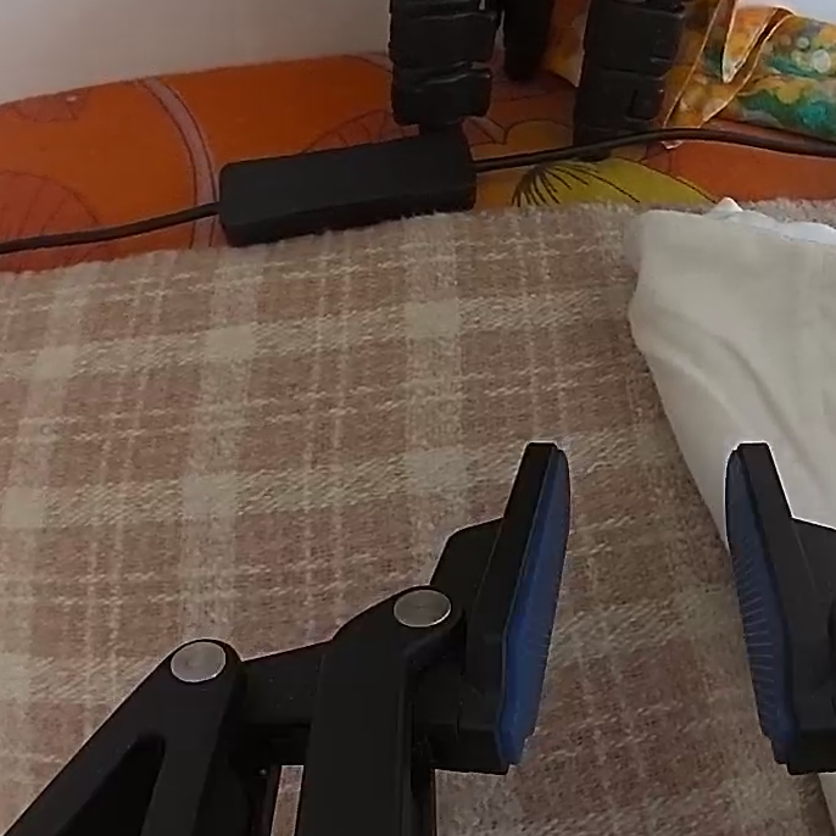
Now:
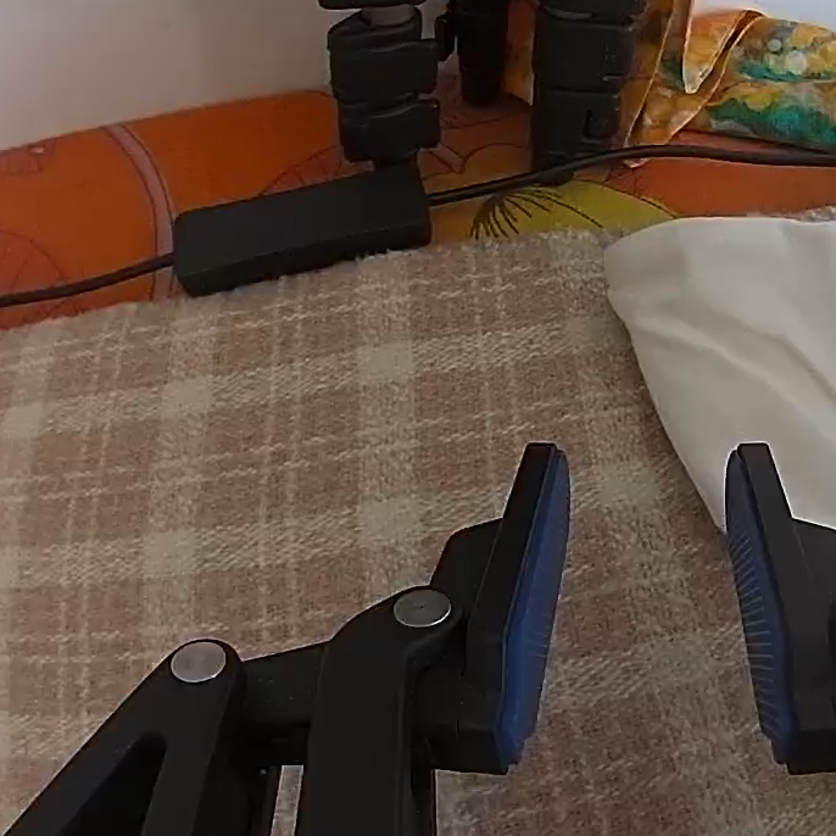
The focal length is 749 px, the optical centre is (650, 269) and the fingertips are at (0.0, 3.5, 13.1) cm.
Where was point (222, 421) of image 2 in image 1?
[266, 367]
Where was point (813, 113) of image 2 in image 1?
out of view
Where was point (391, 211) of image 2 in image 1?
[435, 175]
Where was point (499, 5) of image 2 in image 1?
out of view
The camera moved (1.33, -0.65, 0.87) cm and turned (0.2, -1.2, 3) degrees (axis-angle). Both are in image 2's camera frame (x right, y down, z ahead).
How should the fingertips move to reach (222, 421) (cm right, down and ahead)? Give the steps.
Same point in image 1: (266, 367)
Lens distortion: too large to triangulate
Depth by eye ~ 14.2 cm
Right of the camera ~ -9.4 cm
Down from the camera ~ 3.3 cm
Offset = (right, down, depth) - fingertips = (-9.4, 3.3, 14.2) - (0.0, 3.5, 13.1) = (-9.4, -0.2, 1.1) cm
Between the fingers? no
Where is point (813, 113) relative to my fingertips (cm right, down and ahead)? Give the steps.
Same point in image 1: out of view, so can't triangulate
Depth by eye ~ 22.7 cm
Right of the camera ~ 5.1 cm
Down from the camera ~ -4.9 cm
Offset = (right, down, depth) - fingertips = (5.1, -4.9, 22.7) - (0.0, 3.5, 13.1) = (5.1, -8.4, 9.6) cm
Between the fingers? no
